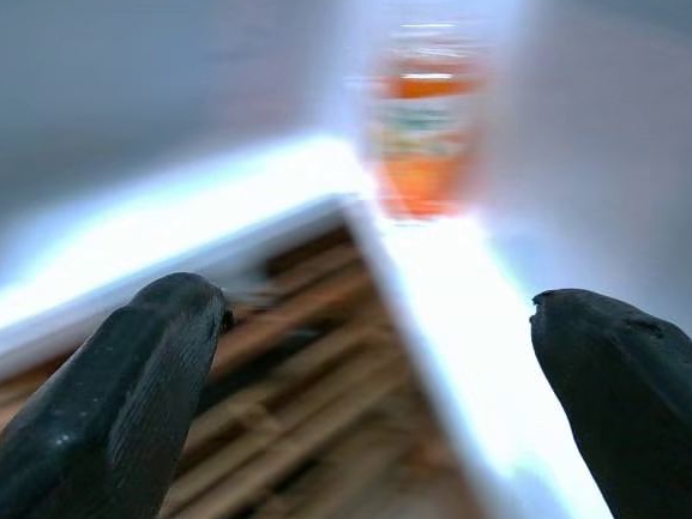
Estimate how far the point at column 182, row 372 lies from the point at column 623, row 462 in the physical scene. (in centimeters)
The distance separating the point at column 623, row 462 and the point at column 182, row 372 is roughly 7.0 cm.
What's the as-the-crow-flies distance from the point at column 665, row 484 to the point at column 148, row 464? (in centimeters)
The point at column 665, row 484 and the point at column 148, row 464 are 7.1 cm apart.
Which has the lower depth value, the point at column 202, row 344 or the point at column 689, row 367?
From the camera's viewpoint, the closer of the point at column 202, row 344 and the point at column 689, row 367 is the point at column 689, row 367.
